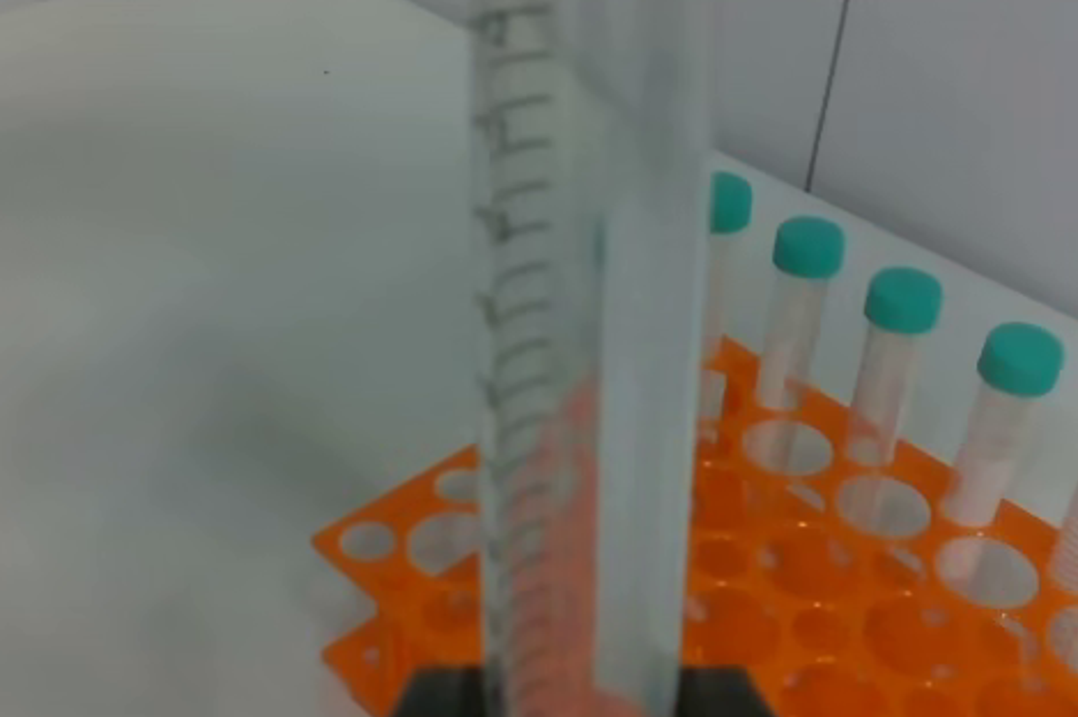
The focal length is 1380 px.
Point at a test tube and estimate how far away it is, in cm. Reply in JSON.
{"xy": [1019, 366], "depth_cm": 36.7}
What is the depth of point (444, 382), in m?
0.538
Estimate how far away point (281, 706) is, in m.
0.414
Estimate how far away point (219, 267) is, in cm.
59.0
